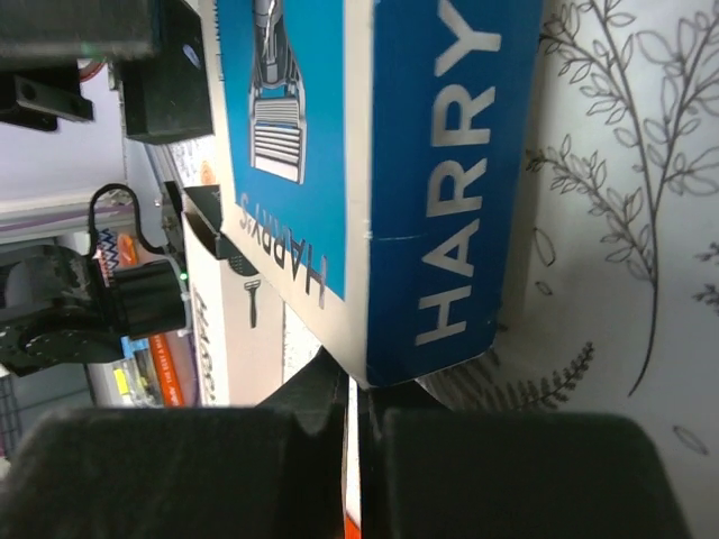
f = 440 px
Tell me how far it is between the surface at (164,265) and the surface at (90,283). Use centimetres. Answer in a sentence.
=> The real-world distance between the surface at (164,265) and the surface at (90,283) is approximately 5.6 centimeters.
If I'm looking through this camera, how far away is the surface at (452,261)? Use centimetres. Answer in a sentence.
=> Seen from the camera, the surface at (452,261) lies at a depth of 8.6 centimeters.
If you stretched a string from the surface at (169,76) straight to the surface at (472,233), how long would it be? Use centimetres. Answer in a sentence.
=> A straight line from the surface at (169,76) to the surface at (472,233) would be 15.5 centimeters long.
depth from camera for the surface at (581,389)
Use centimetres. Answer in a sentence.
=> Judging by eye, the surface at (581,389) is 9.4 centimeters from the camera.
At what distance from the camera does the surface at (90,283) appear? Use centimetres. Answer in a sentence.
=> The camera sees the surface at (90,283) at a depth of 33.0 centimeters.
